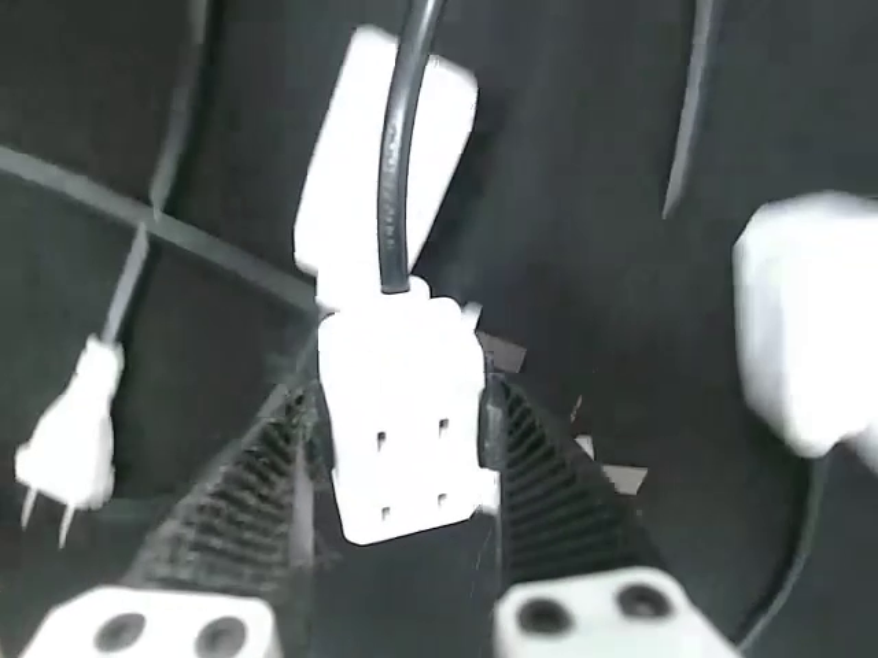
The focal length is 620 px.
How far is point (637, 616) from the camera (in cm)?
7.6
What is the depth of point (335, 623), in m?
0.193
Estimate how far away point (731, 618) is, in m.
0.189
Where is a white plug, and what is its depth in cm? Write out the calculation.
Location: (65, 462)
Edge pixels: (41, 418), (112, 462)
Apparent size = sqrt((112 - 41)^2 + (462 - 418)^2) = 84 px
Real size ≈ 2.4 cm
Distance from the camera = focal length * real size / apparent size = 620 * 2.4 / 84 = 17.7 cm
